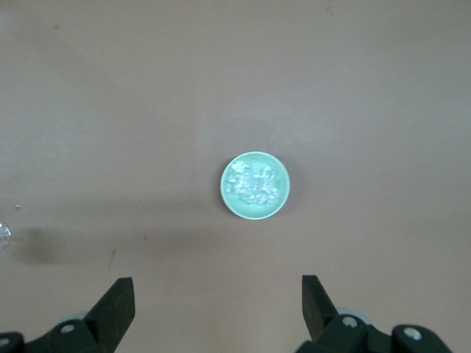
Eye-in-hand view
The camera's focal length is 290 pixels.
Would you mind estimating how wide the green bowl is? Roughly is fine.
roughly 139 mm

